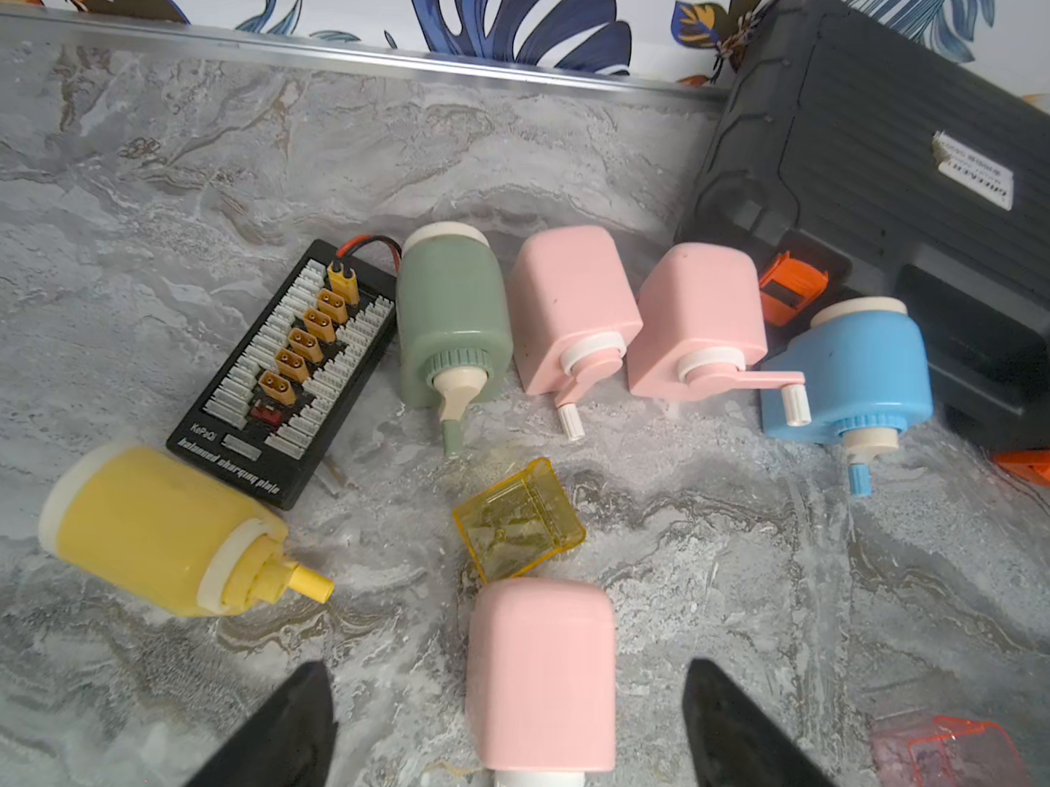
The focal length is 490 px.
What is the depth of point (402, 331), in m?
0.242
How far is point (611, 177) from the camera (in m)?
0.392
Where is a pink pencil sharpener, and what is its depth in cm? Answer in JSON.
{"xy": [543, 639], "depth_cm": 19.3}
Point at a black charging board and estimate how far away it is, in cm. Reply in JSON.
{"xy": [256, 453], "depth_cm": 25.4}
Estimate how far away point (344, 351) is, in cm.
28.5
